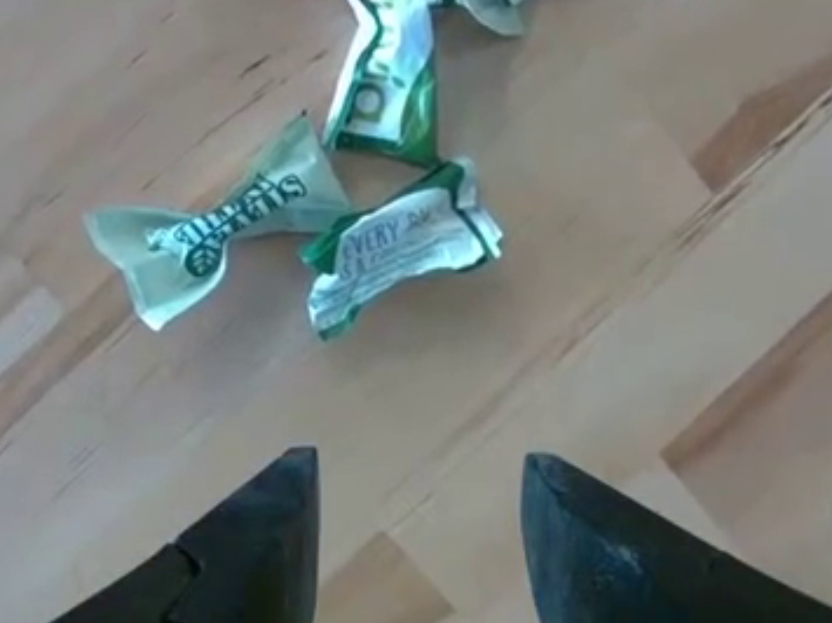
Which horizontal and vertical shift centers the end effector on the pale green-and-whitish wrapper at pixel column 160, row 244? left: 5.7 cm, up: 2.1 cm
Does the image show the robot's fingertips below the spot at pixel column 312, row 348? yes
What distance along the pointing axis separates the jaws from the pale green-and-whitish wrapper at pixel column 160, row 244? approximately 7.6 cm
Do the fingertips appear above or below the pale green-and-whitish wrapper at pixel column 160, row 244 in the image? below
